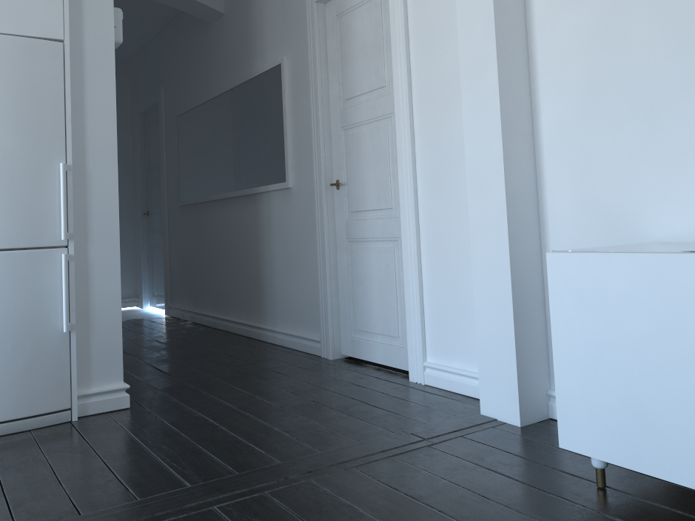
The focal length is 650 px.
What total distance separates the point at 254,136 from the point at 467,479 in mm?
3472

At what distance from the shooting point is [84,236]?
3.19m

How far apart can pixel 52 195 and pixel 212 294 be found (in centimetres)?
304

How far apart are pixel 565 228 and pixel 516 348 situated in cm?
54

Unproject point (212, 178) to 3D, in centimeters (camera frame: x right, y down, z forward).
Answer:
(-121, -74, 581)

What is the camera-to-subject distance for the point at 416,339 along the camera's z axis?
3.54 m

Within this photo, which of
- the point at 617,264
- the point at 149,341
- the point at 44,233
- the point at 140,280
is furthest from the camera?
the point at 140,280

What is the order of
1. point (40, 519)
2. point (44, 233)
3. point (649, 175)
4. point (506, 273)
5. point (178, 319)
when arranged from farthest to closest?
1. point (178, 319)
2. point (44, 233)
3. point (506, 273)
4. point (649, 175)
5. point (40, 519)

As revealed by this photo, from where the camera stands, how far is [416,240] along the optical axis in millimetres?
3481

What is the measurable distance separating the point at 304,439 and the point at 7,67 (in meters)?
2.12

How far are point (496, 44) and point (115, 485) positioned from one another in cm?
222

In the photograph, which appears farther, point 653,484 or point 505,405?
point 505,405

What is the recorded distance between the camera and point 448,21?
10.4 feet

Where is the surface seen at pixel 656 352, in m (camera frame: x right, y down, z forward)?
(0.84, 0.25, 1.83)

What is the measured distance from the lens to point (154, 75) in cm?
716

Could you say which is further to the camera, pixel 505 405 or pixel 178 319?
pixel 178 319

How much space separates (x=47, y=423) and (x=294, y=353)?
181cm

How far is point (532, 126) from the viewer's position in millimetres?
2795

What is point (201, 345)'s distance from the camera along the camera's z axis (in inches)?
200

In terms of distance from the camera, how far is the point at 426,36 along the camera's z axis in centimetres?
332

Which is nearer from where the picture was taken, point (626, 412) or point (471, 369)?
point (626, 412)

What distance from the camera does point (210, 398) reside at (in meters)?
3.45

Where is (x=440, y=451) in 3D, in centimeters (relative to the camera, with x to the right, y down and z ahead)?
(34, 70, 252)
